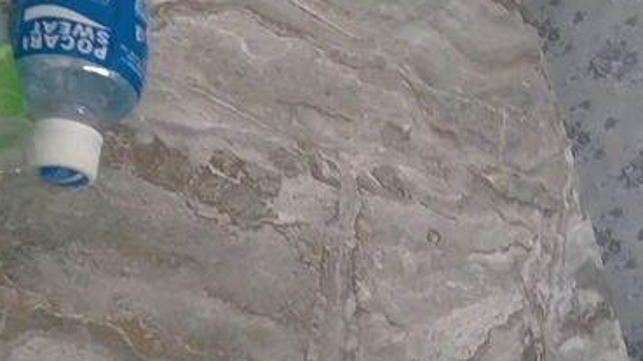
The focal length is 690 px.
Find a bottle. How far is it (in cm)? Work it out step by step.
Pixel: (81, 9)
Edges: (13, 4), (147, 14)
Size in the image = sqrt((147 - 13)**2 + (14 - 4)**2) = 134 px
Physical size ~ 5.7 cm
Depth = focal length * physical size / size in the image = 690 * 5.7 / 134 = 29.4 cm
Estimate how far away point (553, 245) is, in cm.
58.3
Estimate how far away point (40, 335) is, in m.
0.309
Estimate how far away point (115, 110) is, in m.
0.308
